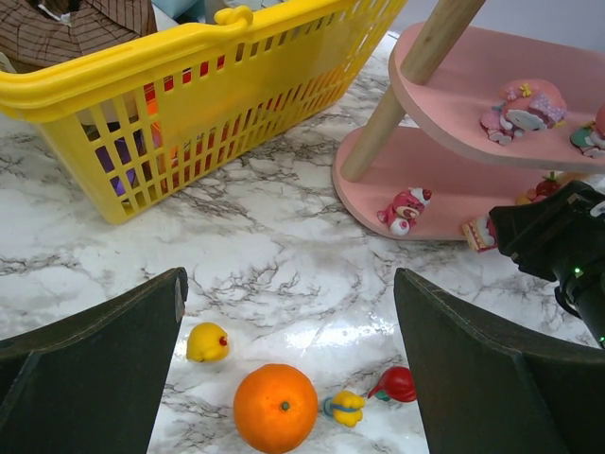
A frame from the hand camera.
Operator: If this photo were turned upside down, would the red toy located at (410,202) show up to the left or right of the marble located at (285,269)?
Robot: left
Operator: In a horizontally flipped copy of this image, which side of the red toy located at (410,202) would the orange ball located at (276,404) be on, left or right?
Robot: right
